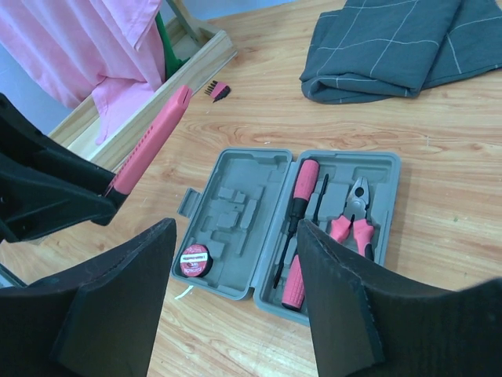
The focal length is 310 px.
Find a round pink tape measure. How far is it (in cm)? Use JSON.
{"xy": [196, 261], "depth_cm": 39.1}
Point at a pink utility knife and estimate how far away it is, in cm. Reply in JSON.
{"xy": [165, 123], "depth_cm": 21.5}
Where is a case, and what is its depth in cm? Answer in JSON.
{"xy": [239, 216], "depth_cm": 40.6}
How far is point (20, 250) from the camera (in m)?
0.629
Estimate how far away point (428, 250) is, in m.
0.297
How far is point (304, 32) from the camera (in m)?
0.558
